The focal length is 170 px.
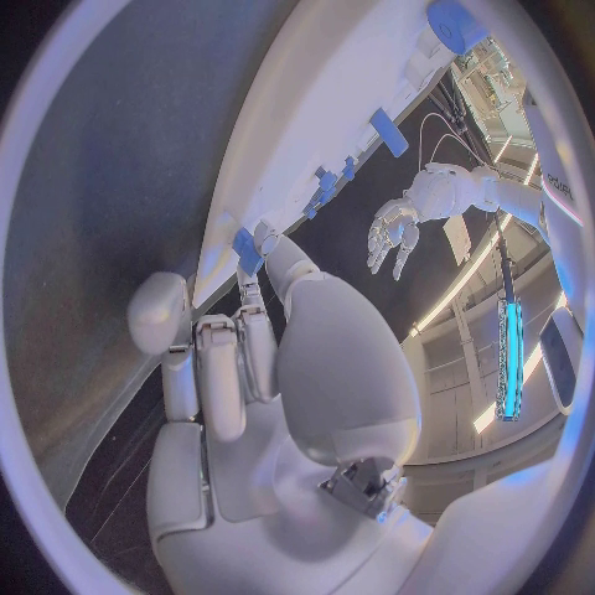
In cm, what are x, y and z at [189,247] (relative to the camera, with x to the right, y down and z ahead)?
(-5.4, -2.1, 7.7)

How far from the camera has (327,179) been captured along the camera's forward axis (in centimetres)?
9.9

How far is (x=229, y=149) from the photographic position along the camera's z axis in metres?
0.051

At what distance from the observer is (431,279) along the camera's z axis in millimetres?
970

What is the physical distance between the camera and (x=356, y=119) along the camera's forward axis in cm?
7.7

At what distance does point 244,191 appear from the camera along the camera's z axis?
0.060 m

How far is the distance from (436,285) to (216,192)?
1.468 meters

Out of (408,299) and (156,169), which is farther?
(408,299)

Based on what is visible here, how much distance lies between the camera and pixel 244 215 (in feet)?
0.220

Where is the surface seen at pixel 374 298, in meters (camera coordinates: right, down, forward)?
(0.576, 0.002, 1.076)

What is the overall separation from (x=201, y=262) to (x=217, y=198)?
4.2 cm

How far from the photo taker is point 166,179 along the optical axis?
0.125 ft

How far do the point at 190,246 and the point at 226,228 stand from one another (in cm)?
2.3

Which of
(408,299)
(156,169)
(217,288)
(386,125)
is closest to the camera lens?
(156,169)

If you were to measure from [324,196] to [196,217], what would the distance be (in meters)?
0.226

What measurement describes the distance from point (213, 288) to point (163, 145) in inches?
6.31

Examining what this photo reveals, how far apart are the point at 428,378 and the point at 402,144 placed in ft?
10.490

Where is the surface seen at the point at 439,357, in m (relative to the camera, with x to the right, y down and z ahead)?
(2.417, 0.787, 2.037)

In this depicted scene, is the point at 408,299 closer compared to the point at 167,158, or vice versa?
the point at 167,158

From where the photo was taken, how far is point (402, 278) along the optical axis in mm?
1015

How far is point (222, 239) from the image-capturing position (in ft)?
0.325

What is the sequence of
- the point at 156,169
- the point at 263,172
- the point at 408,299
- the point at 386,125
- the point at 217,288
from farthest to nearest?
the point at 408,299 > the point at 217,288 > the point at 386,125 > the point at 263,172 > the point at 156,169

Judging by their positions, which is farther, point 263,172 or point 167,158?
point 263,172
